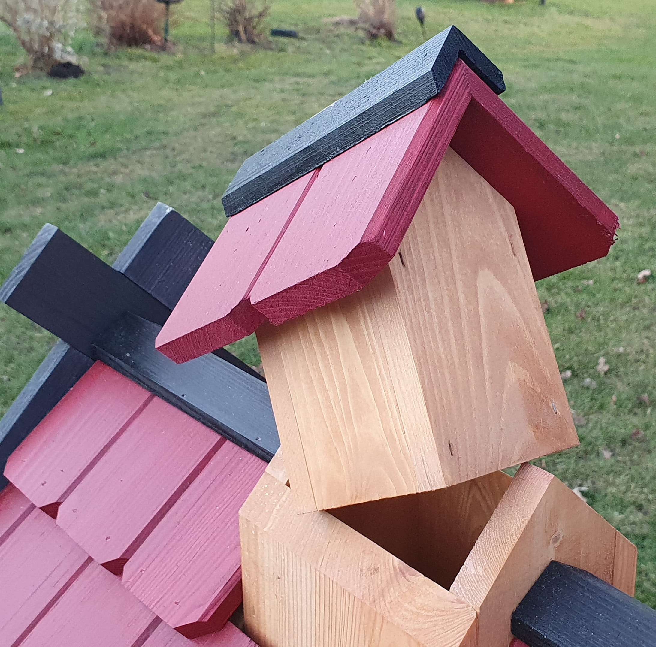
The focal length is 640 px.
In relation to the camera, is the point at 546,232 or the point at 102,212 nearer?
the point at 546,232

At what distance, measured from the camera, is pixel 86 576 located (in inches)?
49.9

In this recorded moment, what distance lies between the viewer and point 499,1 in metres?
16.7

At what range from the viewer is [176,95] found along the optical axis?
8961 millimetres

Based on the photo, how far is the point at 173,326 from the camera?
101 centimetres

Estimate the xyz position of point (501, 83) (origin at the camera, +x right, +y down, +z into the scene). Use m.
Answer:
(0.24, -0.32, 0.87)

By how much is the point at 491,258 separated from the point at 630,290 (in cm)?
414

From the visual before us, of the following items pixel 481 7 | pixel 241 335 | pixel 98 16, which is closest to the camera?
pixel 241 335

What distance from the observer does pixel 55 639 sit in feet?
3.98

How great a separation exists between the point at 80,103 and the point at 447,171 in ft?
28.1

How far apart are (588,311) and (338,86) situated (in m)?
6.22

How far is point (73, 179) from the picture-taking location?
20.5ft

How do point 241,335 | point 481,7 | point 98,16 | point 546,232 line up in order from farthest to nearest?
point 481,7 → point 98,16 → point 546,232 → point 241,335

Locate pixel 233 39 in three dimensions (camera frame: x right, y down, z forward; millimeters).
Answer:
(-1778, -5339, 12086)

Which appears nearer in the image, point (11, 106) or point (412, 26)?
point (11, 106)

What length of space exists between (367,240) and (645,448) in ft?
10.5

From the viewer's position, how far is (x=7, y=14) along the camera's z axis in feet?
32.2

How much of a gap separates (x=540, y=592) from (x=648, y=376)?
332 centimetres

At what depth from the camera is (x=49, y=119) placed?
25.2 feet

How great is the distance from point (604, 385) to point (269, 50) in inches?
389

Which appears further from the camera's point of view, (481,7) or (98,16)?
(481,7)

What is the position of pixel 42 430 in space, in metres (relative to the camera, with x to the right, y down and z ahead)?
(-0.65, 0.24, 1.47)

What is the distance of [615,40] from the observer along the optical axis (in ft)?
41.7
